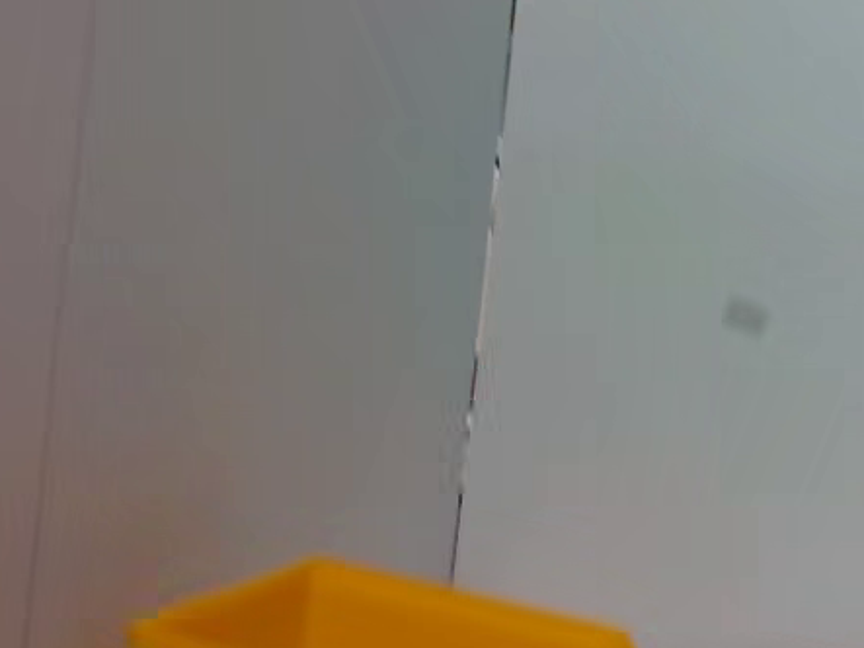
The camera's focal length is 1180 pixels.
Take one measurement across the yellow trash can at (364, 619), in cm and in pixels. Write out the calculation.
Actual size ≈ 20.2 cm
Edges: (143, 619), (582, 619)
Size in the image = 582 − 143 = 439 px
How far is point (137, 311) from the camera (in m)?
0.56
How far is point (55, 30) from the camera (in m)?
0.51
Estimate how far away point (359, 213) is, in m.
0.73
